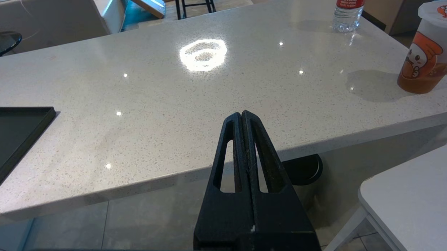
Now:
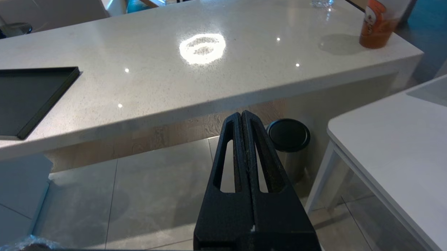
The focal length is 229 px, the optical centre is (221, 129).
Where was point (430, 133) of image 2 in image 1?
out of view
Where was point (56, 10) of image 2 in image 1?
[49, 17]
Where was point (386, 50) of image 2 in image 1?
[435, 97]
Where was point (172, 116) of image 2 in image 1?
[165, 184]
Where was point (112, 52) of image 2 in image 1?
[97, 85]
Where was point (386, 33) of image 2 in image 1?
[437, 77]
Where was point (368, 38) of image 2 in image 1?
[412, 82]
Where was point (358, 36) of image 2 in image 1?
[396, 75]
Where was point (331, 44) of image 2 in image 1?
[362, 84]
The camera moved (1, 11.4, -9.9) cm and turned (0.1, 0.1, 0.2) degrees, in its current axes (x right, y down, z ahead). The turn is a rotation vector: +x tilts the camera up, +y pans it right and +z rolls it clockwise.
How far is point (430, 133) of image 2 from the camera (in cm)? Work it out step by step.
Match in image 1: out of view, so can't triangulate
Estimated depth ≈ 45.2 cm
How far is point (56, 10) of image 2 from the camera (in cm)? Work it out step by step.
Match in image 1: (49, 17)
Lens distortion: small
With the camera's turn undone = (49, 17) rotated by (-0.1, -0.1, -0.2) degrees = (48, 18)
Parallax in x = 48 - 56 = -8 px, too small to triangulate
Estimated depth ≈ 184.6 cm
